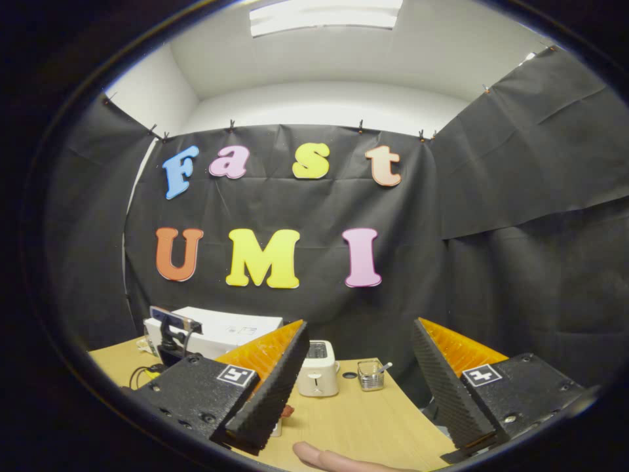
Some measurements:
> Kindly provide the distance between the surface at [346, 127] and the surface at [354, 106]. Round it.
The distance of the surface at [346, 127] from the surface at [354, 106] is about 35 cm.
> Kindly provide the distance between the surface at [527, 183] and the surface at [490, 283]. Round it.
The distance of the surface at [527, 183] from the surface at [490, 283] is about 44 cm.
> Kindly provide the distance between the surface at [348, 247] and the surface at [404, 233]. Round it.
The distance of the surface at [348, 247] from the surface at [404, 233] is about 29 cm.
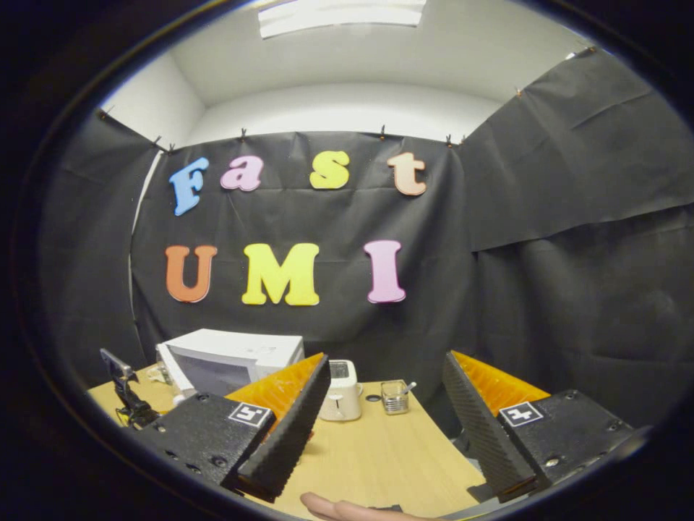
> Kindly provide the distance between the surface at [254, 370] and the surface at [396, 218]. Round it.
The distance of the surface at [254, 370] from the surface at [396, 218] is about 90 cm.
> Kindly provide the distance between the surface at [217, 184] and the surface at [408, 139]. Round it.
The distance of the surface at [217, 184] from the surface at [408, 139] is about 110 cm.
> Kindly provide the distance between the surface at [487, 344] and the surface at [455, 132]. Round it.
The distance of the surface at [487, 344] from the surface at [455, 132] is about 142 cm.
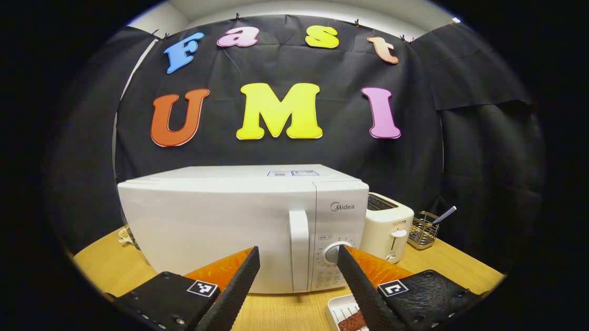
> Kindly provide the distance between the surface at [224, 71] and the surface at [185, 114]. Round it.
The distance of the surface at [224, 71] from the surface at [185, 114] is about 27 cm.
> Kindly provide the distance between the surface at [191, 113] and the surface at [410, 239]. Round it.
The distance of the surface at [191, 113] from the surface at [410, 239] is about 91 cm.
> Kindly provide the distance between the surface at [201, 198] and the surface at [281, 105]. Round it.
The distance of the surface at [201, 198] from the surface at [281, 105] is about 54 cm.
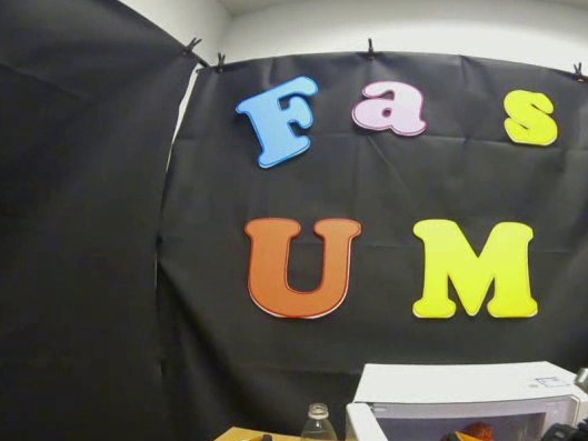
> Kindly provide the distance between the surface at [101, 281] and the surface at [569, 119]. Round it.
The distance of the surface at [101, 281] from the surface at [569, 119] is about 142 cm.
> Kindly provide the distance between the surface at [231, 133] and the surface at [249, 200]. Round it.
The distance of the surface at [231, 133] from the surface at [249, 200] is about 26 cm.
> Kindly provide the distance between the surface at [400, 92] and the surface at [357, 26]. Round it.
The distance of the surface at [400, 92] from the surface at [357, 26] is about 45 cm.
